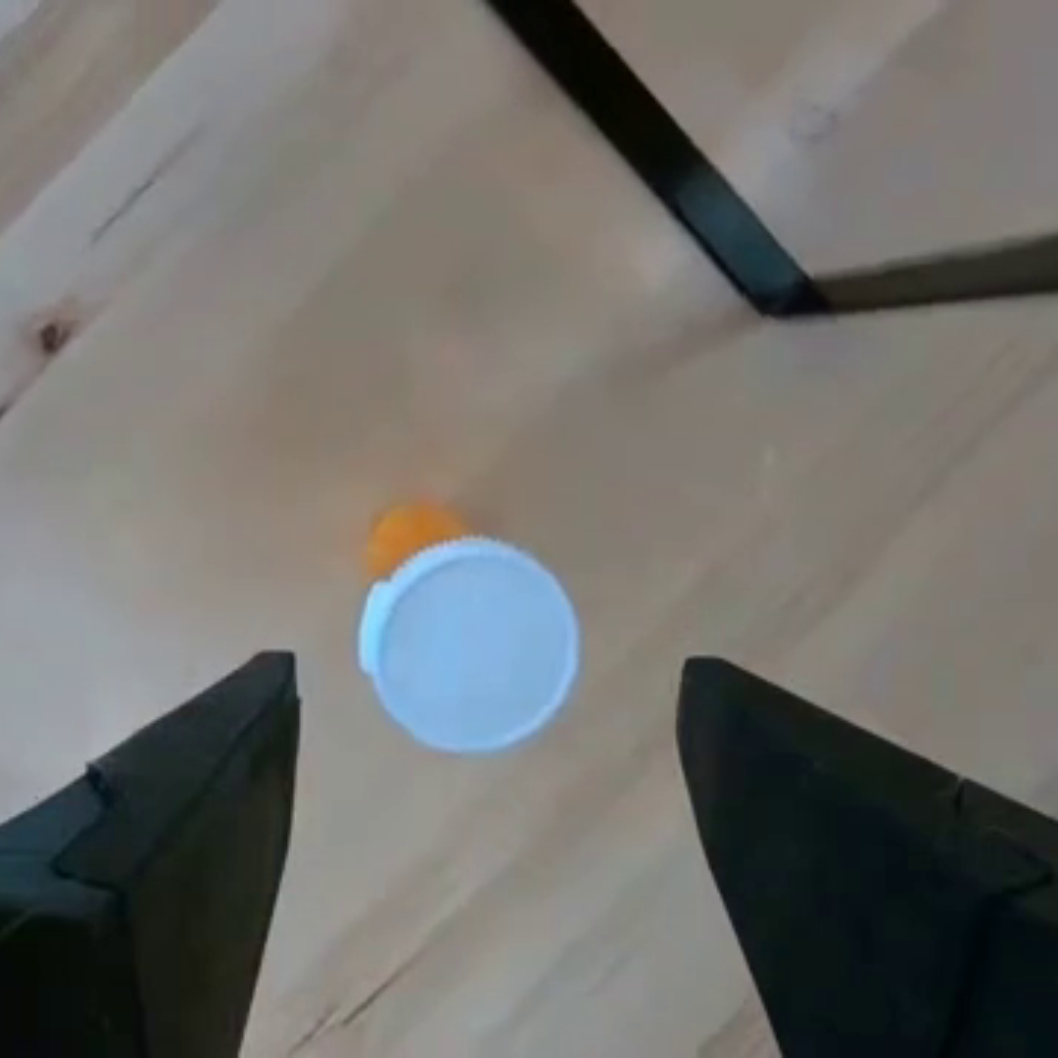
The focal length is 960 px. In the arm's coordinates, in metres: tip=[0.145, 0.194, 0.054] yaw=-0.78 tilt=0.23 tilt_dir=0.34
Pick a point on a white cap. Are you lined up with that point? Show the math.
White cap: at (468, 618)
Going straight down, the gripper lands at: (498, 685)
Gap right in the picture: about -0.004 m
Gap up in the picture: about 0.009 m
Picture right, in the arm's axes = (cos(yaw), sin(yaw)) = (cos(-0.78), sin(-0.78)) = (0.711, -0.703)
Picture up, in the arm's axes = (-sin(yaw), cos(yaw)) = (0.703, 0.711)
Move = gap right * picture right + gap up * picture up = -0.004 * (0.711, -0.703) + 0.009 * (0.703, 0.711) = (0.003, 0.009) m
Goal = tip + move = (0.145, 0.194) + (0.003, 0.009) = (0.148, 0.203) m
Distance to move = sqrt(0.003^2 + 0.009^2) = 0.009 m
Lined up (within 0.02 m)? 0.009 < 0.02, so yes
